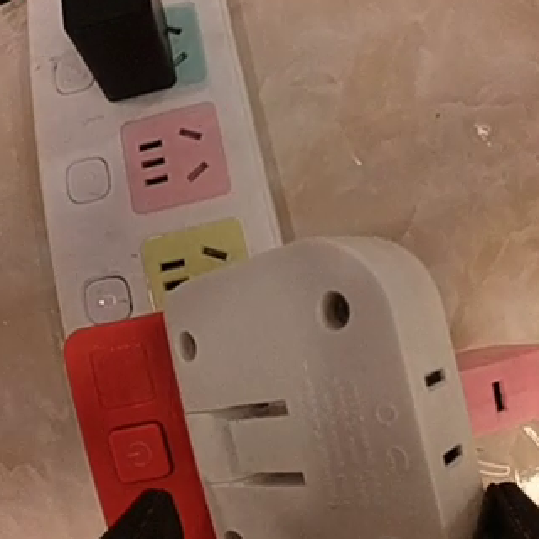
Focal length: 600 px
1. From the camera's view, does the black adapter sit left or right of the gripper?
left
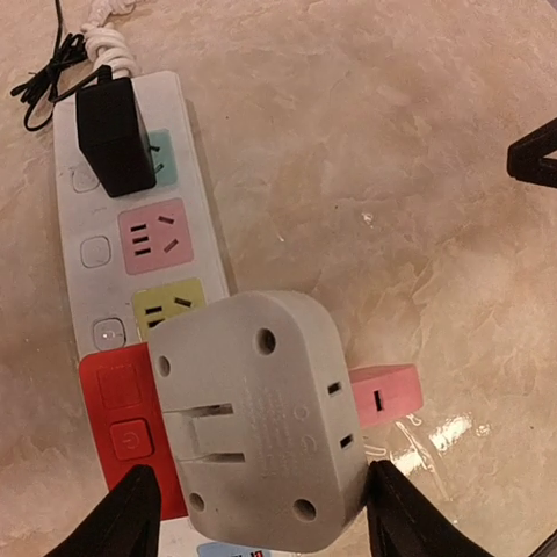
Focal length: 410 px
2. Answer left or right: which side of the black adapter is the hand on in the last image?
right
